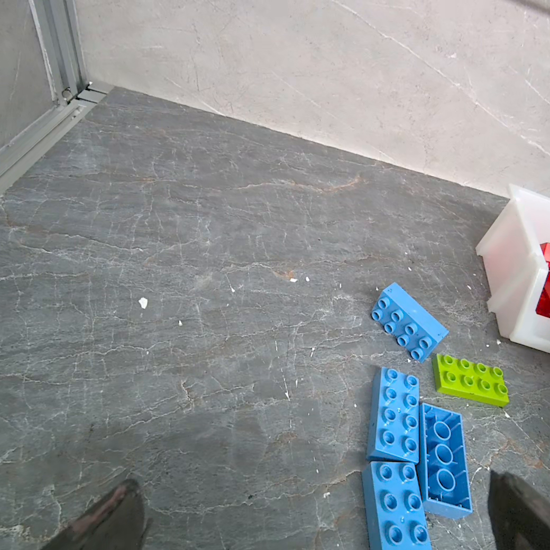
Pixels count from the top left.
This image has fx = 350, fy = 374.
Q1. How far apart sideways are the gripper tips and the blue brick at column 393, row 507, and in what direction? Round it.
A1. Right 2 inches

Q2. How far do you have to raise or lower the gripper, in its own frame, to point straight at the blue brick at column 393, row 507? Round it.
A2. Down 5 inches

Q3. Does aligning the hand with the green brick at column 467, row 379 involve moving right?
A3. Yes

Q4. How far does the hand need to go straight ahead to be even with the blue brick at column 393, row 507? Round it.
A4. 3 inches

